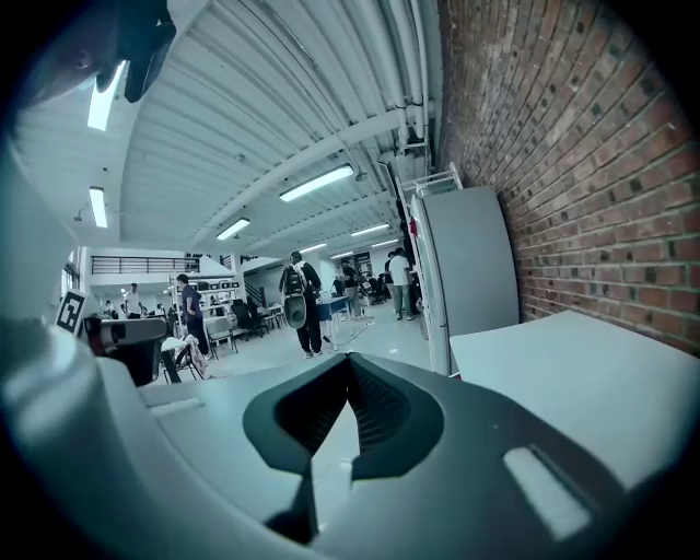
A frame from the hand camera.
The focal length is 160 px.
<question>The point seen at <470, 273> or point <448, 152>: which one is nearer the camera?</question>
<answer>the point seen at <470, 273></answer>
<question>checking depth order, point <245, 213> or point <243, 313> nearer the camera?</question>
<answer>point <245, 213></answer>
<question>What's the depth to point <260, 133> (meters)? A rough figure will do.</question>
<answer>1.5 m</answer>
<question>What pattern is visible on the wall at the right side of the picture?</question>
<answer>The wall shows rows of reddish-brown bricks separated by lighter mortar lines.</answer>
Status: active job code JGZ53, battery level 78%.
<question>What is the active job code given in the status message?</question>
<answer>The active job code is JGZ53.</answer>
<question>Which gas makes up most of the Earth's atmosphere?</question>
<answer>Nitrogen.</answer>
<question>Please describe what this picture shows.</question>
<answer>The picture is a wide-angle view past a dark gripper into a large indoor workspace with several people, chairs, tables, bright ceiling lights and a wall on the right.</answer>
